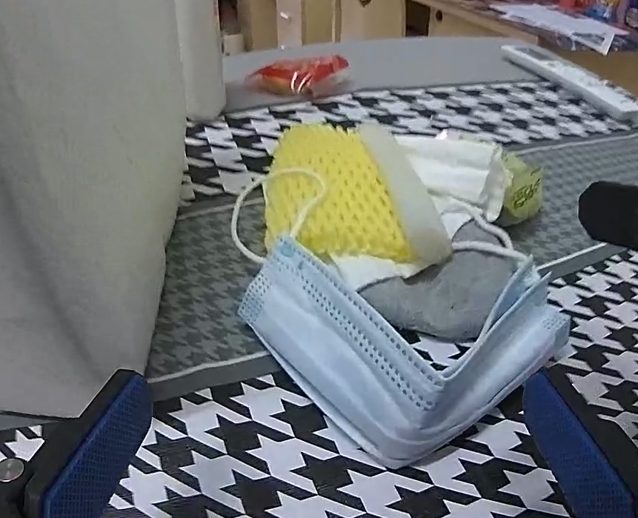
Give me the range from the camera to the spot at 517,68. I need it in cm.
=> Looks like 45.4 cm.
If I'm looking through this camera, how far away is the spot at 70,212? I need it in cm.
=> Approximately 11.0 cm.
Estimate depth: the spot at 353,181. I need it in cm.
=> The camera is 21.5 cm from the spot at 353,181.
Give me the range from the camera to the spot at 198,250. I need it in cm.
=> About 22.5 cm from the camera.
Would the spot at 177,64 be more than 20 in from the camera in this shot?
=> no
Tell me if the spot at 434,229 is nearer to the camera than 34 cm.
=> yes
